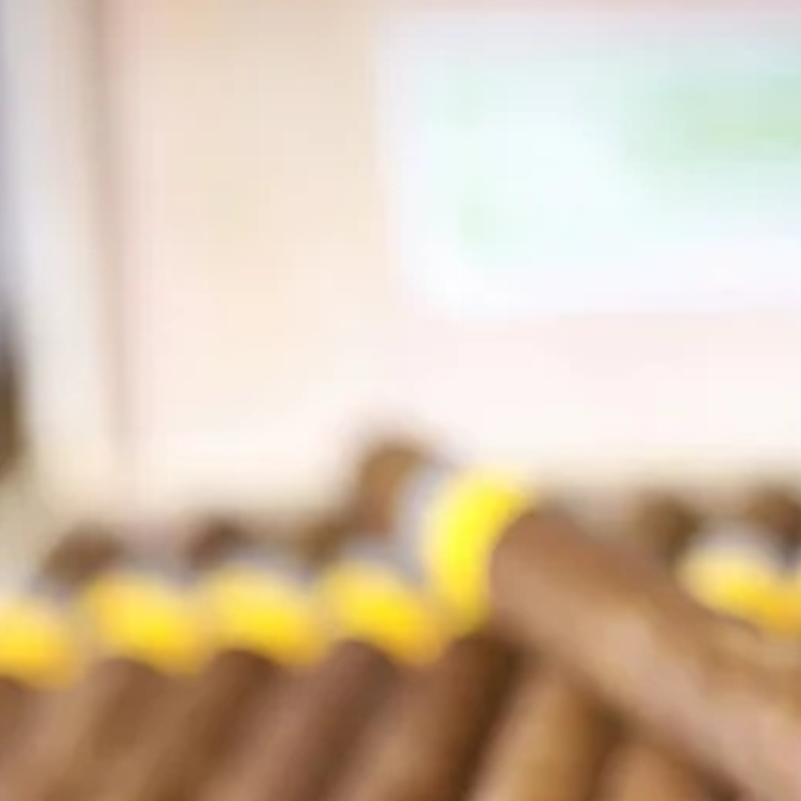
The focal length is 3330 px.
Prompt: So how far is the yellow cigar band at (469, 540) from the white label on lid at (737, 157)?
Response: around 2.6 inches

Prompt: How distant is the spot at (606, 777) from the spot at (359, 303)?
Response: around 3.6 inches

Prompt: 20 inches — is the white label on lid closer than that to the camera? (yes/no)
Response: yes

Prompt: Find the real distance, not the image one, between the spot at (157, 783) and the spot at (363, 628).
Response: around 1.3 inches

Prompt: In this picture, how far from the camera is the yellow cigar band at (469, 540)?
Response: around 13.9 inches

